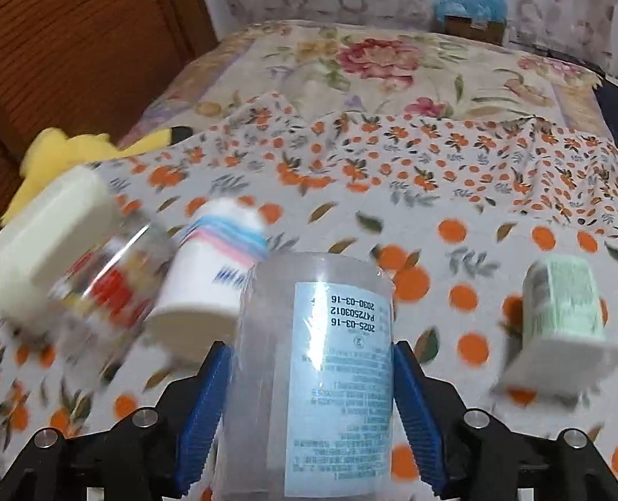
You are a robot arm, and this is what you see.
The spot at pixel (505,221) is at a depth of 23.5 cm.
When the spot at pixel (372,336) and the spot at pixel (163,303) are compared by camera distance, the farther is the spot at pixel (163,303).
From the viewpoint of this photo, the spot at pixel (182,438) is 7.0 cm away.
In the real scene, the spot at pixel (182,438) and the spot at pixel (505,221) are separated by 25.0 cm, point to point.
Measured from the camera, the spot at pixel (83,389) is 20.6 cm away.
The actual distance between the spot at pixel (457,24) and the spot at pixel (163,303) is close to 176.7 cm.
